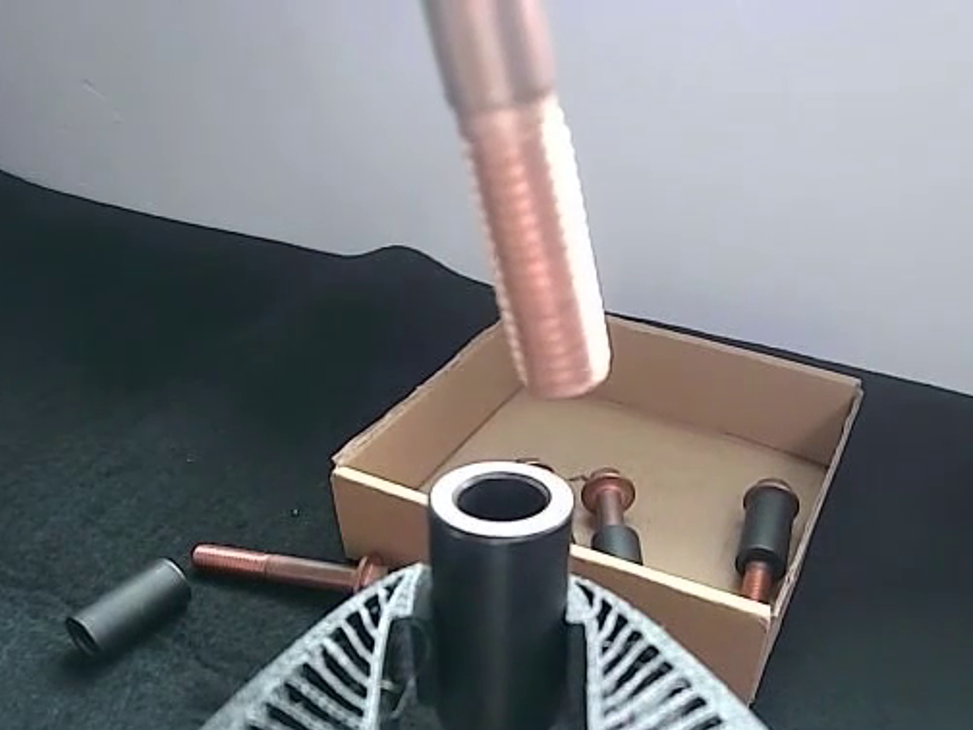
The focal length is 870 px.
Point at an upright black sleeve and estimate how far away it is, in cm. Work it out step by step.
Location: (499, 630)
Endpoints: (429, 601), (566, 607)
Apparent span = √((566 - 429)² + (607 - 601)²) = 137 px
Real span ≈ 1.7 cm
Depth = focal length · real span / apparent span = 870 · 1.7 / 137 = 10.8 cm
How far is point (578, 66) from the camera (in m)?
0.432
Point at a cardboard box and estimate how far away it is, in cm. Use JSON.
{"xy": [817, 416], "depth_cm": 36.7}
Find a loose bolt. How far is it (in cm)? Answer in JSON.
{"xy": [277, 566], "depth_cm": 30.6}
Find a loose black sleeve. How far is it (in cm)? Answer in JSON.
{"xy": [126, 607], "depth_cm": 28.0}
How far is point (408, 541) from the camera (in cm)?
29.7
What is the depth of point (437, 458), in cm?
35.9
